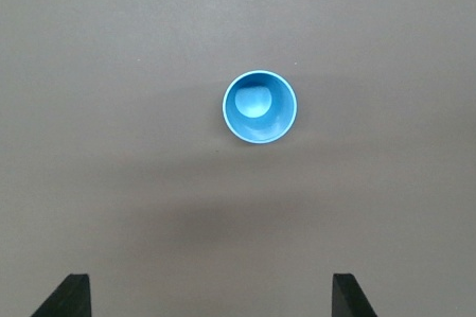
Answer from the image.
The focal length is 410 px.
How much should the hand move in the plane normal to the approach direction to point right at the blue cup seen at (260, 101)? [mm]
37 mm right, 64 mm up.
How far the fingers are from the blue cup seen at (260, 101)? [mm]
377 mm.
